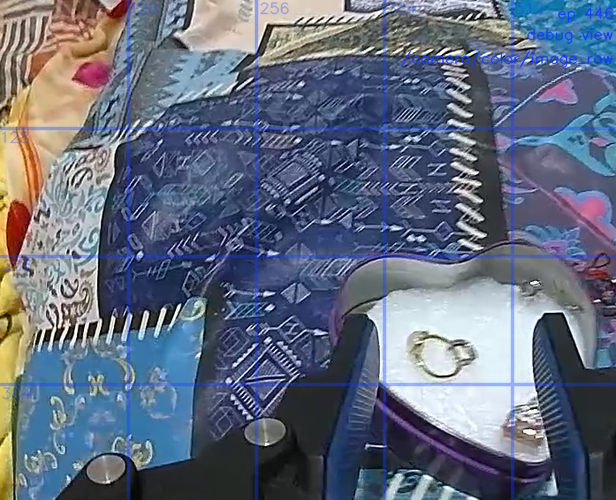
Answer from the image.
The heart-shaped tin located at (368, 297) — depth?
Around 20.5 cm.

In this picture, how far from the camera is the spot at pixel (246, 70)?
Around 34.0 cm.

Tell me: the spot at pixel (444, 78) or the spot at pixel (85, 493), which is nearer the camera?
The spot at pixel (85, 493).

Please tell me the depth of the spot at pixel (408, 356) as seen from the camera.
Around 18.8 cm.

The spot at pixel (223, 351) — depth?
Around 22.1 cm.

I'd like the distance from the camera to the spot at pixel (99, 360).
Around 26.5 cm.

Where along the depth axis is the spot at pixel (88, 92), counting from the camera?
Around 47.0 cm.

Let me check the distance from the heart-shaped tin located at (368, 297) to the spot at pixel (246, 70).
Around 20.0 cm.

